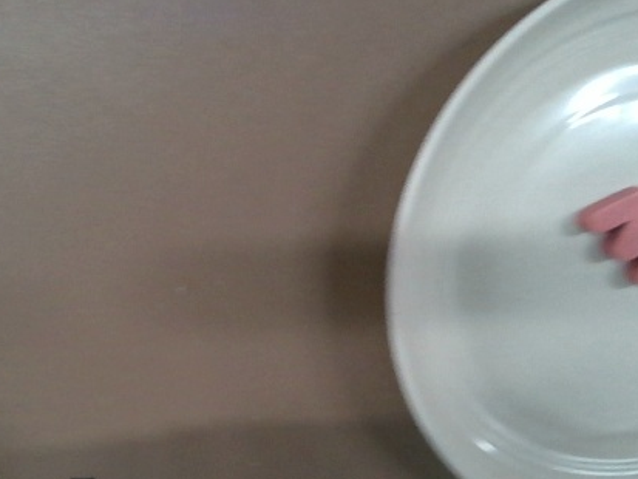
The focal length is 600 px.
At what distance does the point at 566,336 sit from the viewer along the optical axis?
225 millimetres

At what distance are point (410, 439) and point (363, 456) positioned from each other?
0.74 inches

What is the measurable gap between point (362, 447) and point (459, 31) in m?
0.15

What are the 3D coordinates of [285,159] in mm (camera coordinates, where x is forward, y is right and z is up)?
(207, -12, 27)

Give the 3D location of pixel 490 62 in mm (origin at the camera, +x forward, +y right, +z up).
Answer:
(188, 50, 52)

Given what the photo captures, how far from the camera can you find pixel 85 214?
20.1 centimetres

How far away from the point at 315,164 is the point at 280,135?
16 mm

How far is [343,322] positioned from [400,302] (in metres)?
0.03

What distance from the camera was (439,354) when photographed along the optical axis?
21.5cm

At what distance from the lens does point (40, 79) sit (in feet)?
0.64

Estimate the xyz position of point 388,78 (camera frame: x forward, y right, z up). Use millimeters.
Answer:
(208, 23, 53)

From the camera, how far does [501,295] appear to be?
0.22 meters

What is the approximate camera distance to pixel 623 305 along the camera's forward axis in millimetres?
225

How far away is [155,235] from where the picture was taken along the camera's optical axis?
20.5 cm

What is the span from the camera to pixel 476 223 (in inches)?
8.38

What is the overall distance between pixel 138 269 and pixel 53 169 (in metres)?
0.04

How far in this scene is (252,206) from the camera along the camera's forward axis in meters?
0.21

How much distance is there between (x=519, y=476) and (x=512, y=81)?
0.14m
